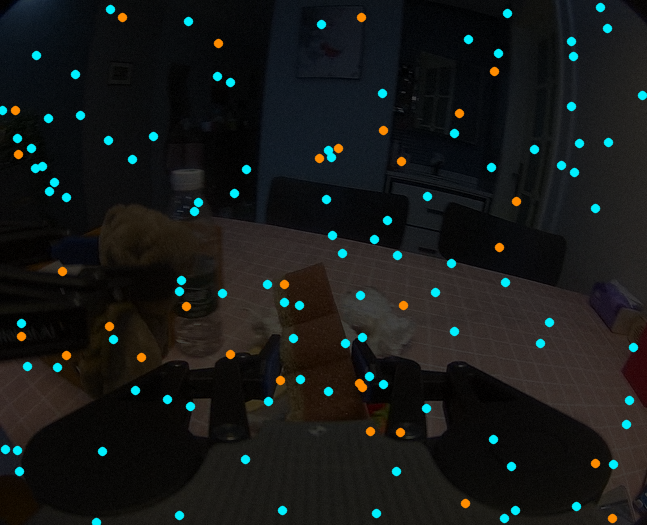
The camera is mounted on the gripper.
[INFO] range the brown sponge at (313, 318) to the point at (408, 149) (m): 2.47
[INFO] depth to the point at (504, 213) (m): 1.74
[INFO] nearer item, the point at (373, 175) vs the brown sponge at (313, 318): brown sponge at (313, 318)
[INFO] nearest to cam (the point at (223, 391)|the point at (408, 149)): point at (223, 391)
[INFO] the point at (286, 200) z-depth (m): 0.86
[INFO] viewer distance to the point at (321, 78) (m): 1.72
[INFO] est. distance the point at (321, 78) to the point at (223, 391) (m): 2.10
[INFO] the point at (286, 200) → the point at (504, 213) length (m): 1.61
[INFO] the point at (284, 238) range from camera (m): 0.74
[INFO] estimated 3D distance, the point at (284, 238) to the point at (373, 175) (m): 1.37
